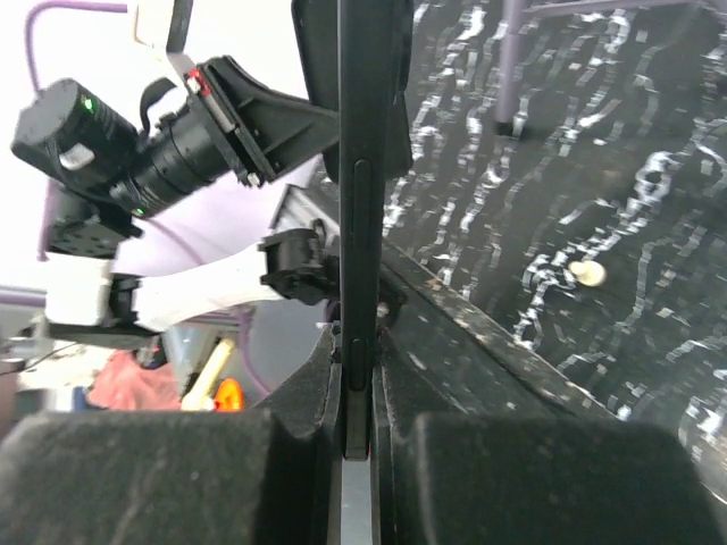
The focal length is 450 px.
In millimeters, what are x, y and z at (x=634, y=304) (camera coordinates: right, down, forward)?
(218, 22, 356)

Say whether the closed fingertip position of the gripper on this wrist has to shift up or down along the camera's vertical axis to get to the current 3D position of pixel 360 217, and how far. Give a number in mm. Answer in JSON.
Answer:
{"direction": "up", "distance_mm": 31}

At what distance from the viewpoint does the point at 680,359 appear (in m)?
0.326

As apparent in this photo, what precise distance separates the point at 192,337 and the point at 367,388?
3.479 ft

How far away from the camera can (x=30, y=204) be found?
2.096 ft

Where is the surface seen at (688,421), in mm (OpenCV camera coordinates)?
(233, 104, 315)

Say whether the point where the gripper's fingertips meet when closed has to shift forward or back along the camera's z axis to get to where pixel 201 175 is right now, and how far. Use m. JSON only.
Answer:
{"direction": "forward", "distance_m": 0.206}

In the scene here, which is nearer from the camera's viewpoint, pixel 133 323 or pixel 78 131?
pixel 78 131

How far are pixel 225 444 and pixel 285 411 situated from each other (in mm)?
48

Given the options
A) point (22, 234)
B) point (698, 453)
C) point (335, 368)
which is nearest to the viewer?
point (335, 368)

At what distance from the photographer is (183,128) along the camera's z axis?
336mm

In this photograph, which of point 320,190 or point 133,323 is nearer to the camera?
point 133,323

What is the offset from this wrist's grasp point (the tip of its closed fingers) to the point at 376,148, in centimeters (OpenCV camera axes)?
(0.4, -4.1, -7.6)

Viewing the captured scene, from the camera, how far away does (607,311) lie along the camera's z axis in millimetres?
371

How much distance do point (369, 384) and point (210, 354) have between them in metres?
1.015

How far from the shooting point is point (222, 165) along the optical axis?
1.163 ft

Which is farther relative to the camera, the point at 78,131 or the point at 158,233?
the point at 158,233

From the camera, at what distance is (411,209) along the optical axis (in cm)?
58.1

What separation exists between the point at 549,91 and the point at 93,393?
1.422 metres

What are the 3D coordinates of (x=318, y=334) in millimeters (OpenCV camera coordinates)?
(-72, 90, 704)

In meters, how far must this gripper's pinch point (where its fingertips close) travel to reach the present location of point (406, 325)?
0.417

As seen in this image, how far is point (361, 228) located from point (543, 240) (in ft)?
1.270

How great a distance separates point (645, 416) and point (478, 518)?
38.2 centimetres

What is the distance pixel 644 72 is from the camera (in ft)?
1.242

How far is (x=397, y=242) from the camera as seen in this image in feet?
1.950

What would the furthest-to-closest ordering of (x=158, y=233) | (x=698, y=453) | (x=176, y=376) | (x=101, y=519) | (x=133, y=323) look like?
(x=176, y=376), (x=158, y=233), (x=133, y=323), (x=698, y=453), (x=101, y=519)

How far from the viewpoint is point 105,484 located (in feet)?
0.102
